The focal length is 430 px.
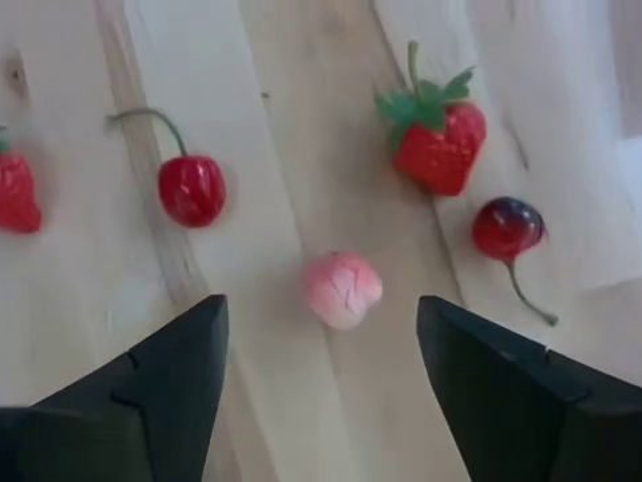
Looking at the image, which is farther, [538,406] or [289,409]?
[289,409]

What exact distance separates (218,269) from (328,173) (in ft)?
0.185

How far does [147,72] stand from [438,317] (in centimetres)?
14.3

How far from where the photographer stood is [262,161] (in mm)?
169

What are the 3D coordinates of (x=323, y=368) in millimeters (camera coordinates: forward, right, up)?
(167, 0, -49)

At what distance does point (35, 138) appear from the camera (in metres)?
0.162

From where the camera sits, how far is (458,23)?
0.178 m

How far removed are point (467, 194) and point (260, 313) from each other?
0.093 meters

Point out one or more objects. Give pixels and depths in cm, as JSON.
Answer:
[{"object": "pink fruit", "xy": [341, 289], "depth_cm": 14.7}]

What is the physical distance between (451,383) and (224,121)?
4.95 inches

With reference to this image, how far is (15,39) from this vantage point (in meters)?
0.163

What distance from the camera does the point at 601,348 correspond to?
0.177 m

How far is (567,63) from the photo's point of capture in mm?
180

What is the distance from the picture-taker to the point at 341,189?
0.171 m

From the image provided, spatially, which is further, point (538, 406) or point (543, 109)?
point (543, 109)

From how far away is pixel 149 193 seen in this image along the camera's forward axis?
165 millimetres

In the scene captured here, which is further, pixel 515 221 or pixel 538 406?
pixel 515 221

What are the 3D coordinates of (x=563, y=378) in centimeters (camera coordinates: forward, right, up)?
(6.8, 3.7, -2.1)
